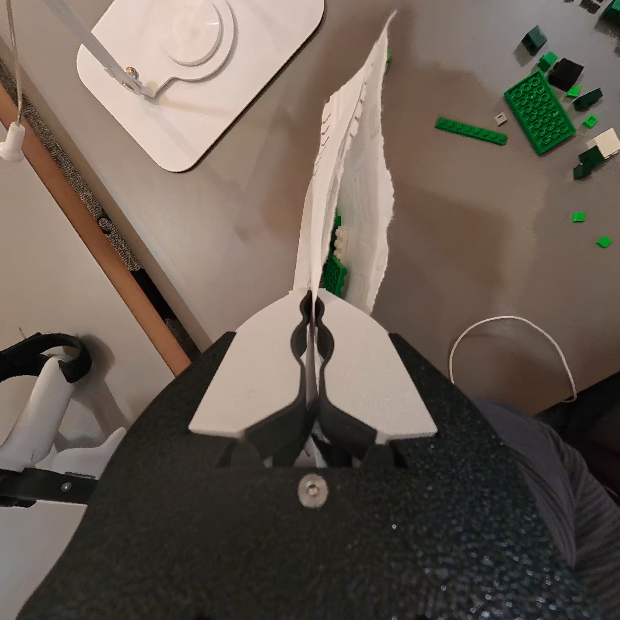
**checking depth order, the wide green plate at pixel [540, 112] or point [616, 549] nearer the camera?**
Pretty sure it's point [616, 549].

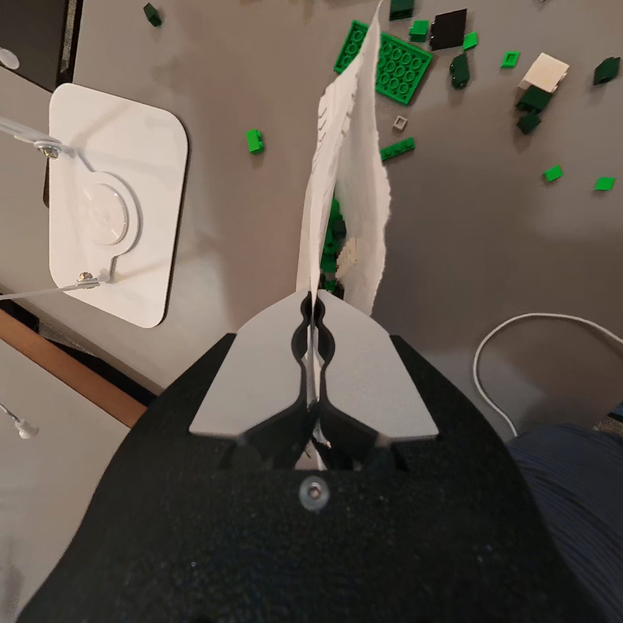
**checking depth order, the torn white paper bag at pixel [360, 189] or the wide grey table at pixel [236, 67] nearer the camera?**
Pretty sure it's the torn white paper bag.

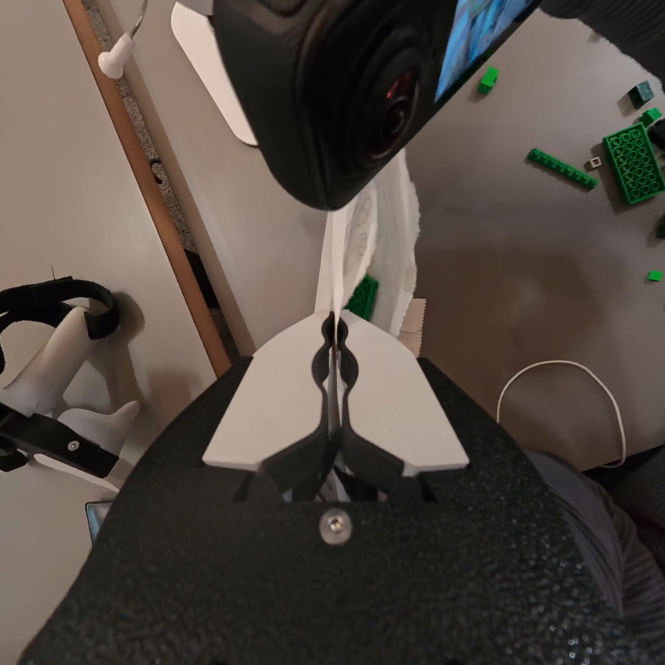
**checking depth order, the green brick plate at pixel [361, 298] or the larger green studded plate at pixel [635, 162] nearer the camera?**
Pretty sure it's the green brick plate.

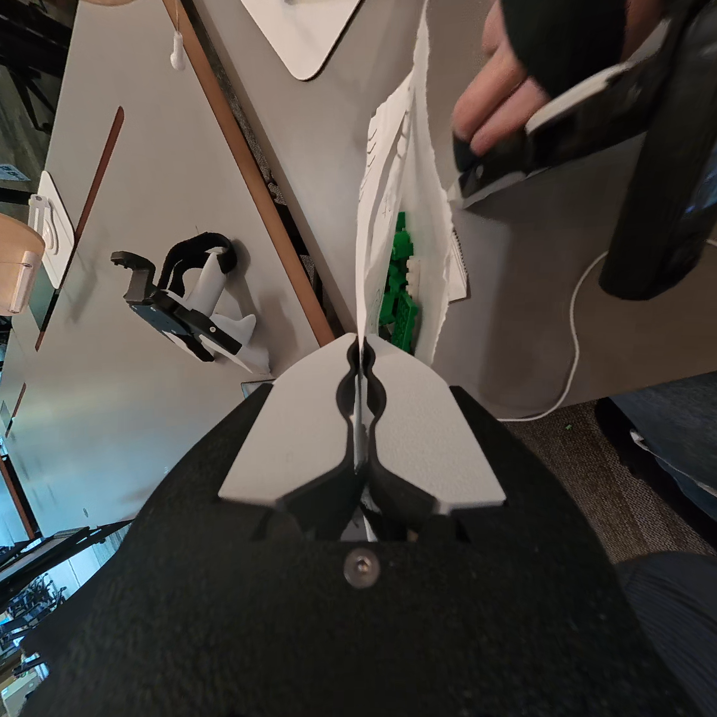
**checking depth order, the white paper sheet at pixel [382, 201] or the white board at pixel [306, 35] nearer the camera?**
Pretty sure it's the white paper sheet.

